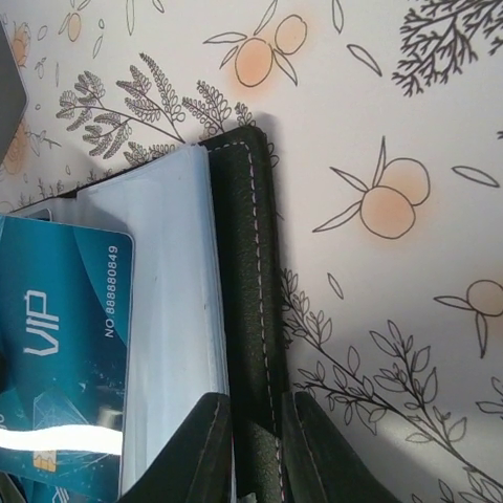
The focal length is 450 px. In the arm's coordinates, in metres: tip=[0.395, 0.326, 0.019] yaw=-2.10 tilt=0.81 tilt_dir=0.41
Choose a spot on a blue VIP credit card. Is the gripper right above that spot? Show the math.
Blue VIP credit card: at (52, 303)
Spot straight below the gripper: (262, 415)
Offset right in the picture ≈ -0.069 m
Offset up in the picture ≈ 0.020 m
Picture right, in the arm's axes = (cos(yaw), sin(yaw)) = (cos(-2.10), sin(-2.10)) = (-0.505, -0.863)
Picture up, in the arm's axes = (-sin(yaw), cos(yaw)) = (0.863, -0.505)
Move = offset right × picture right + offset up × picture up = -0.069 × (-0.505, -0.863) + 0.020 × (0.863, -0.505) = (0.052, 0.049) m
New position = tip + move = (0.395, 0.326) + (0.052, 0.049) = (0.447, 0.375) m
Distance to move = √(0.052² + 0.049²) = 0.071 m
Lined up (within 0.02 m)? 0.071 ≥ 0.02, so no
